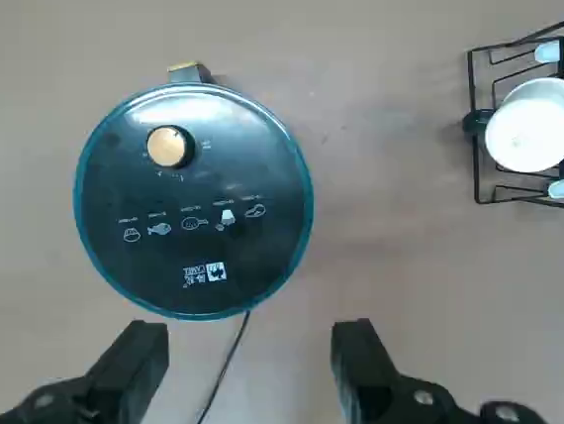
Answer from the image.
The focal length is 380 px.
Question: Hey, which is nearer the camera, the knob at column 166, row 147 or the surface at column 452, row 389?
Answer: the knob at column 166, row 147

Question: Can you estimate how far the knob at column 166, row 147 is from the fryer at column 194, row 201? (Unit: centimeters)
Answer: 5.3 centimeters

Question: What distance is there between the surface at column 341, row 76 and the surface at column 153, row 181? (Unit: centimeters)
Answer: 35.2 centimeters

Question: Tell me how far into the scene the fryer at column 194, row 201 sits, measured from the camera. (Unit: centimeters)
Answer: 32.8 centimeters

